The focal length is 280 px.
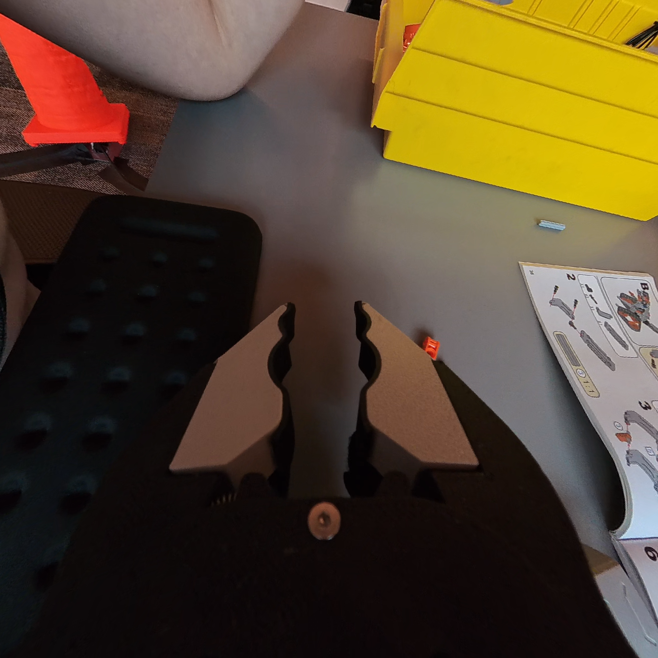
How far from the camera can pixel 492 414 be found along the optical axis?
0.246 feet

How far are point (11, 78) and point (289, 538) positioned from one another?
1919 millimetres

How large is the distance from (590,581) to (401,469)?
34 millimetres

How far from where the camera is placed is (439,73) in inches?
6.89

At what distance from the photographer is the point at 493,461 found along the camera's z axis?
0.064m

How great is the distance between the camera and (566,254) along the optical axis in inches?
9.17

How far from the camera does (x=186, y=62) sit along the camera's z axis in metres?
0.191

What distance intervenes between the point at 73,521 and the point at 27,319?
9.1cm

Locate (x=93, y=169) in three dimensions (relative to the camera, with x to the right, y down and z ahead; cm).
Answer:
(-85.7, -57.9, 100.4)

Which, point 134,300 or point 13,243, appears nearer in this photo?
point 134,300

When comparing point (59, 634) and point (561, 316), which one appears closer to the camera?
point (59, 634)

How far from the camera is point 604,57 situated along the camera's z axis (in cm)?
15.7

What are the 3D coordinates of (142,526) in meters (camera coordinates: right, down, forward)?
(-0.036, 0.038, 0.053)

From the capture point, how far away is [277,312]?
122mm

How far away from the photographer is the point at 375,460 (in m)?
0.074

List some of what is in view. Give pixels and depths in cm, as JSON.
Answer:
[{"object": "open instruction booklet", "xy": [587, 356], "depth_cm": 18.8}, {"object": "small pale bar", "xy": [550, 225], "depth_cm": 23.8}, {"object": "pale cushion", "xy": [160, 43], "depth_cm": 17.8}, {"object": "grey counter", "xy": [320, 213], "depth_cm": 20.6}, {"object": "orange cone", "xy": [64, 96], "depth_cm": 86.3}]

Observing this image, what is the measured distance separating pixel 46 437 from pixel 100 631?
10.8 cm

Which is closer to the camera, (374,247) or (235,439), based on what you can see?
(235,439)
